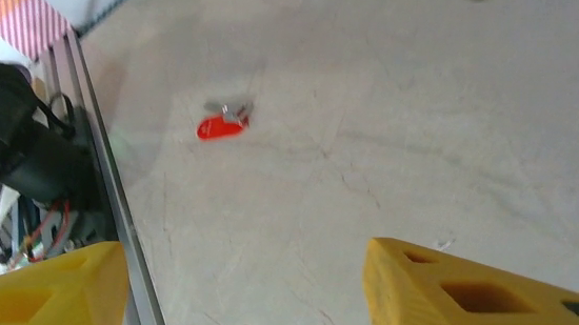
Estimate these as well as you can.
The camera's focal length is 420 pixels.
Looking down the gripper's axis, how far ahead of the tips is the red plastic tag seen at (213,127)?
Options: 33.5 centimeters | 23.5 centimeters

23.5 centimeters

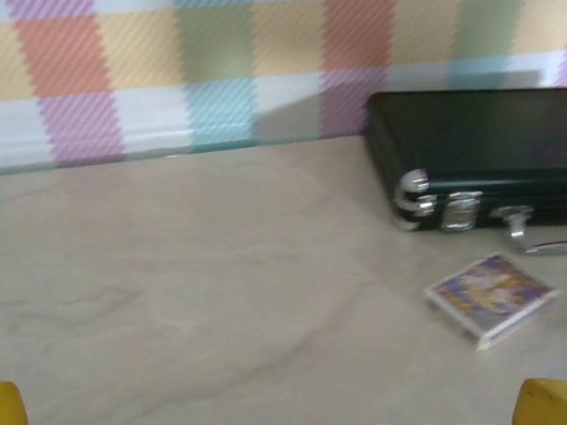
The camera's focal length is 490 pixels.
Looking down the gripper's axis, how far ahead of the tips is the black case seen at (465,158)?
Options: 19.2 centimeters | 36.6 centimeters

36.6 centimeters

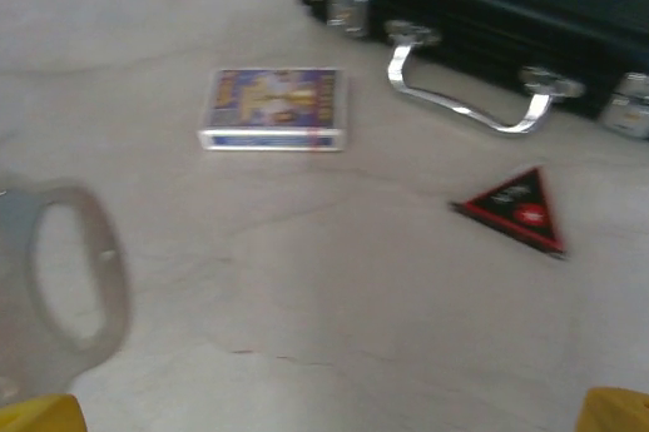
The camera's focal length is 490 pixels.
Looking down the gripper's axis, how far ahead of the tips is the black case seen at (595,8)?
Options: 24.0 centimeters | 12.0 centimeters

24.0 centimeters

